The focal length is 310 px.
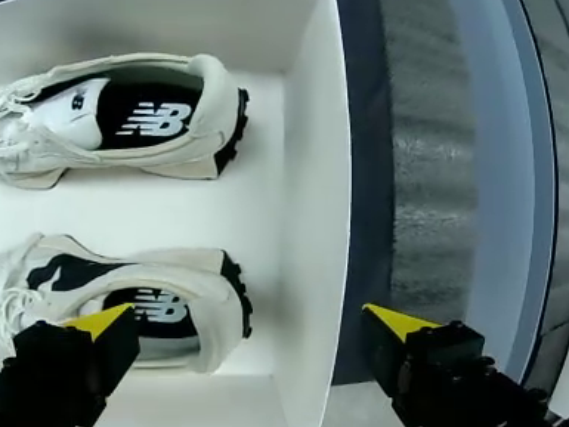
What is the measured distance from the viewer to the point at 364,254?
0.999ft

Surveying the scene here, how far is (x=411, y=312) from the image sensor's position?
319mm

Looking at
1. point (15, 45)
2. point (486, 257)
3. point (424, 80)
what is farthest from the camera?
point (486, 257)

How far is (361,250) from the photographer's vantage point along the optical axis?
0.996ft

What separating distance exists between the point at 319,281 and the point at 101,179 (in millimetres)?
216

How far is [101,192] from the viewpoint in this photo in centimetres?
25.3

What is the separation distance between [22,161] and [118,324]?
0.179 metres

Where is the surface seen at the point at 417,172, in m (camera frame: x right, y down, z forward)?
(0.145, -0.042, 0.315)

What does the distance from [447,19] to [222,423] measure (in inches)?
20.32

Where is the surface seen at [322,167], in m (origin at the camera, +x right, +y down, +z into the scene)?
(0.022, -0.026, 0.176)

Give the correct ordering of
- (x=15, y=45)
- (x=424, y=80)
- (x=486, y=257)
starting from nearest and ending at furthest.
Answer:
(x=15, y=45), (x=424, y=80), (x=486, y=257)

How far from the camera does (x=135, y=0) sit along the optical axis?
14.8cm

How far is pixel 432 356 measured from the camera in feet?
0.222

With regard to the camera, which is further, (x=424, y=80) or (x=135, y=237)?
(x=424, y=80)

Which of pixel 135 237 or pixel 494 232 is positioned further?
pixel 494 232

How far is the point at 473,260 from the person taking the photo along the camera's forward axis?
0.335m

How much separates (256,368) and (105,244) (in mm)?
189

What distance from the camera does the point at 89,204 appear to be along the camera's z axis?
251 millimetres

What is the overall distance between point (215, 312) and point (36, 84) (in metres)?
0.207

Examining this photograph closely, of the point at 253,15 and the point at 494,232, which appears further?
the point at 494,232

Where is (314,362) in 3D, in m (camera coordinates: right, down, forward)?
(0.020, 0.091, 0.174)

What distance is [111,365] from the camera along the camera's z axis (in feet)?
0.260

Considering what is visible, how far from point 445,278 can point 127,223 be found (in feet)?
1.131
